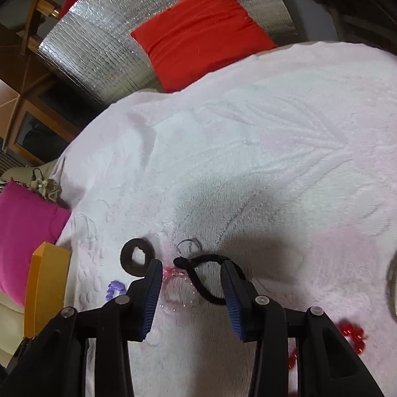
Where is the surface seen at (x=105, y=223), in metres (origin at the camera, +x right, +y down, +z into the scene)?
(-0.151, 0.039, 0.277)

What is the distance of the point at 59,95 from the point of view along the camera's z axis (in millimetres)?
617

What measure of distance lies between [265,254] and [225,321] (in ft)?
0.190

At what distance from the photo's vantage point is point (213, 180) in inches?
7.52

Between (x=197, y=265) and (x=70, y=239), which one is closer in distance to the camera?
(x=197, y=265)

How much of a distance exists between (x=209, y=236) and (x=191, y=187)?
0.066 m

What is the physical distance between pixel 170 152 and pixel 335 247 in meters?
0.240

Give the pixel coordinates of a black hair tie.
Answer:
(210, 284)

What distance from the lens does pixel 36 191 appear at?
1.617ft

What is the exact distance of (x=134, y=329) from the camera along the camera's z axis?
0.188 feet

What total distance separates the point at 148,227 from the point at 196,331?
0.128 metres

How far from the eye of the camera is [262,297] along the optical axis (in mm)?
73

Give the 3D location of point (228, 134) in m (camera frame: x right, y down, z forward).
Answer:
(0.037, -0.079, 0.220)

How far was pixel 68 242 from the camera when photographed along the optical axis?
34.0 cm

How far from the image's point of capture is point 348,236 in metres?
0.097

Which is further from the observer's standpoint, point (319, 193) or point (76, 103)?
point (76, 103)

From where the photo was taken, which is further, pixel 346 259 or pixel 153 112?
pixel 153 112

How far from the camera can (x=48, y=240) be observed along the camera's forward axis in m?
0.398
